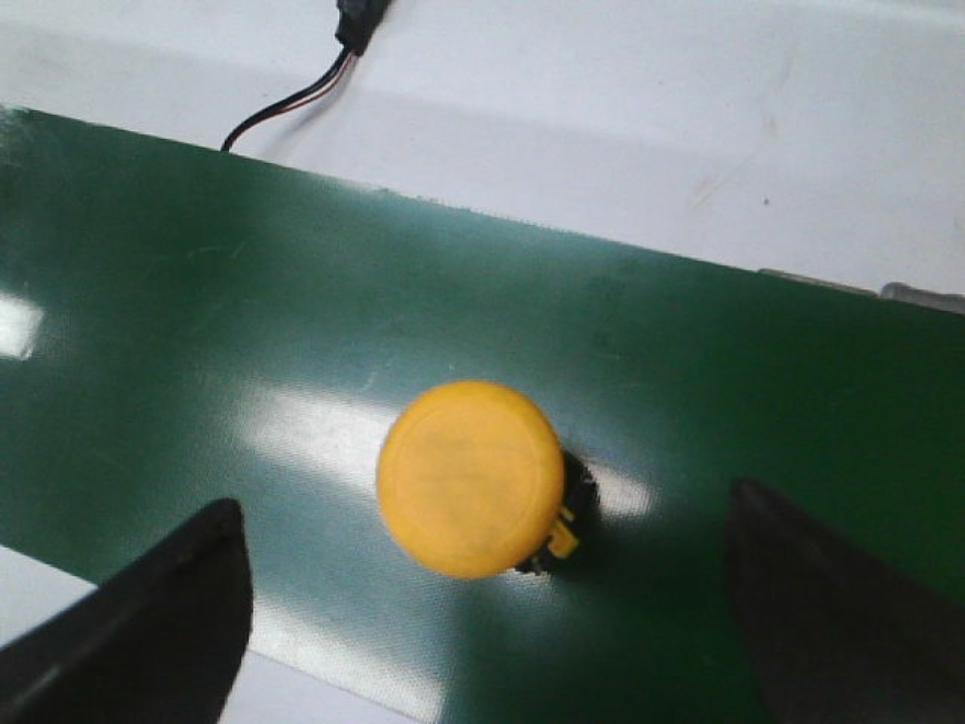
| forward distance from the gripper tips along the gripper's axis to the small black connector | 27 centimeters |
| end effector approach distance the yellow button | 3 centimeters |
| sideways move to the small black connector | left by 6 centimeters |
